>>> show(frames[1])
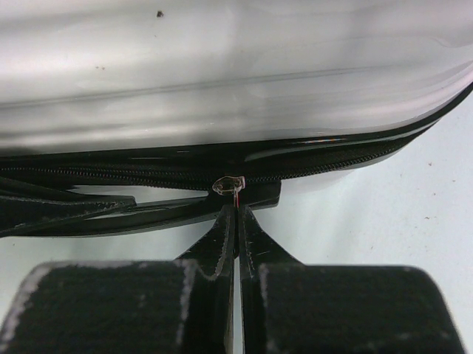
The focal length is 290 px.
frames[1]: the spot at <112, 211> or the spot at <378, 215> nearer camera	The spot at <112, 211>
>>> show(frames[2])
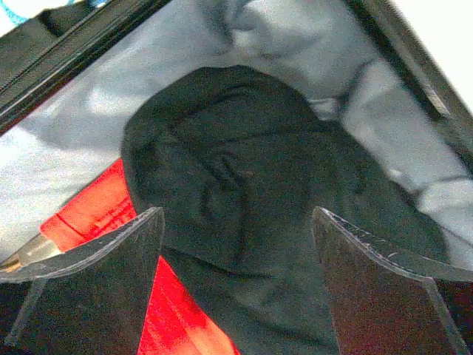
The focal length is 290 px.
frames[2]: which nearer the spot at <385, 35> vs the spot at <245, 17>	The spot at <385, 35>
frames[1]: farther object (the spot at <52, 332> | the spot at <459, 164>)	The spot at <459, 164>
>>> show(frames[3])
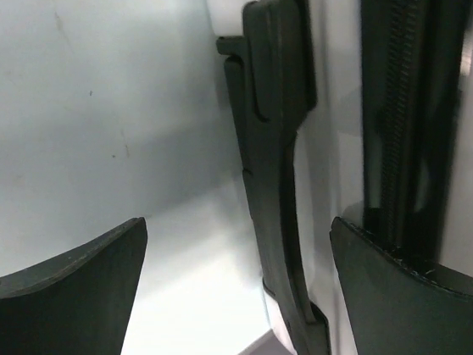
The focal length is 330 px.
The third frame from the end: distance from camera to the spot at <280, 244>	25.8 cm
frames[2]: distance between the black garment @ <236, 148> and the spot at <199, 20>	10.2 cm
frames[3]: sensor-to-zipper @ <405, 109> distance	10.2 cm
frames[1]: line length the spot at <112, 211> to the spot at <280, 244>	15.4 cm
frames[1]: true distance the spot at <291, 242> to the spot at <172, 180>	14.2 cm
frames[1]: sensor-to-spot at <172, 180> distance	15.8 cm
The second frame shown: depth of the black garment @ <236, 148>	22.7 cm
